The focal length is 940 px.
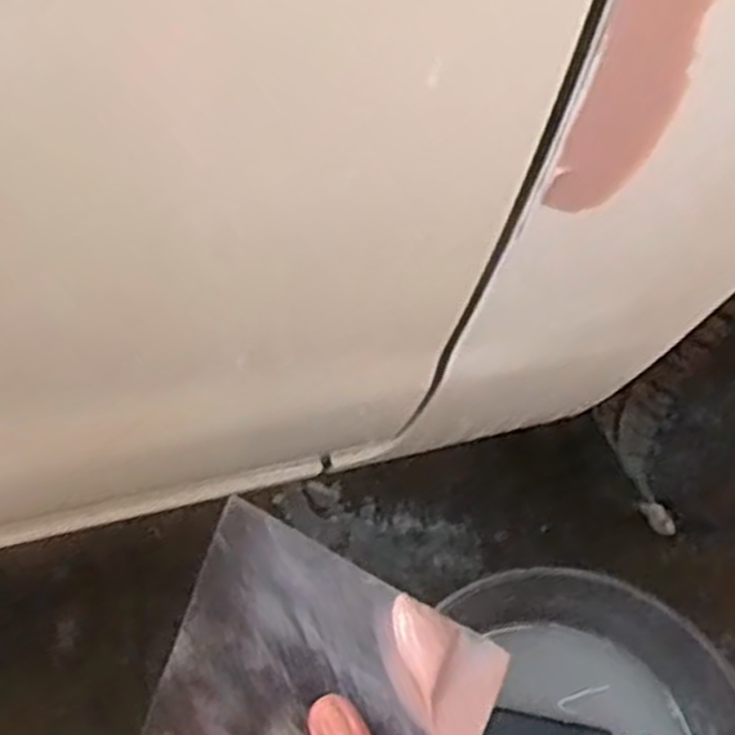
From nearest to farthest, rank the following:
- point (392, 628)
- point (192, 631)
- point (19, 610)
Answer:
point (192, 631) < point (392, 628) < point (19, 610)

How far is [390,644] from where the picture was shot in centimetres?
37.0

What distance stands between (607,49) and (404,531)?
66.4 cm

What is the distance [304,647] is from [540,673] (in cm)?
43.6

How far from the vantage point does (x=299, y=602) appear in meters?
0.357

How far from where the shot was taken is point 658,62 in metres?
0.315

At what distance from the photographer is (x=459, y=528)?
0.928 m

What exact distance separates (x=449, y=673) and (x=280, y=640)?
0.078 m

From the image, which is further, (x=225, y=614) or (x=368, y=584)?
(x=368, y=584)

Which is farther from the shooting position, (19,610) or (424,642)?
(19,610)

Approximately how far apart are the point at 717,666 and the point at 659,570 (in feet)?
1.015

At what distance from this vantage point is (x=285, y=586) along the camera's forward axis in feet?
1.166

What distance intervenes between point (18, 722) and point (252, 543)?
583mm

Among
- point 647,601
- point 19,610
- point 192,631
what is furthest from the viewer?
point 19,610

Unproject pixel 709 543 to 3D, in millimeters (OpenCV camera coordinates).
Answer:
(324, 169, 919)

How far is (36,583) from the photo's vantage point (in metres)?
0.875

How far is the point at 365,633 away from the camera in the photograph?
36.7cm

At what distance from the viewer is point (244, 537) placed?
351mm

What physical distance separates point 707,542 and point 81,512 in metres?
0.633

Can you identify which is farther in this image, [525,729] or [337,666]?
[525,729]

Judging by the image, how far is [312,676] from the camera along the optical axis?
13.77 inches

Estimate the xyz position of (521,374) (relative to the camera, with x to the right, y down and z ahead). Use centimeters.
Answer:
(7.7, 0.5, 48.7)

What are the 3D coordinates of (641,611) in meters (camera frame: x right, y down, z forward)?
(0.184, 0.166, 0.643)
